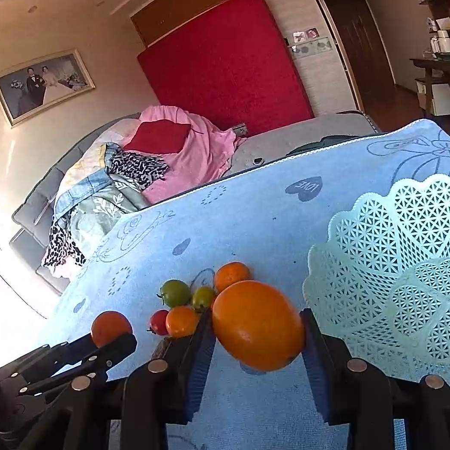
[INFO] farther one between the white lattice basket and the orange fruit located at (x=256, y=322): The white lattice basket.
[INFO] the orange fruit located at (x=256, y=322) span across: 4 cm.
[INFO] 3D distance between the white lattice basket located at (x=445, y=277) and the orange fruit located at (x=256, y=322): 18 cm.
